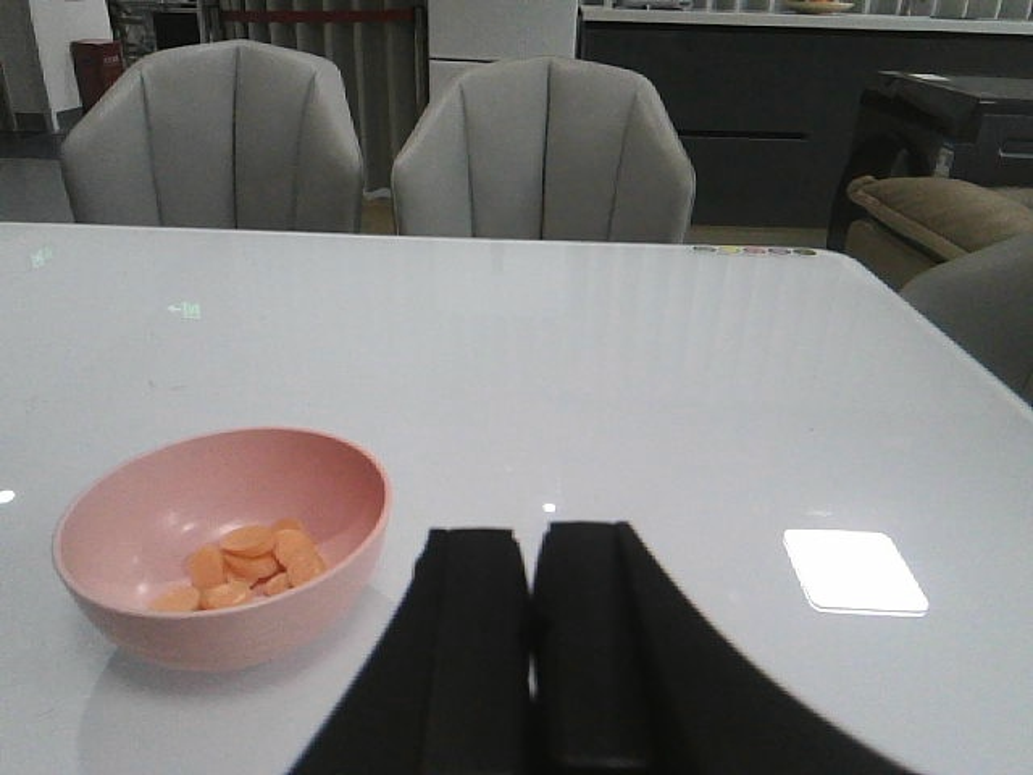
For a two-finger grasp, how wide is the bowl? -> 12.4 cm.
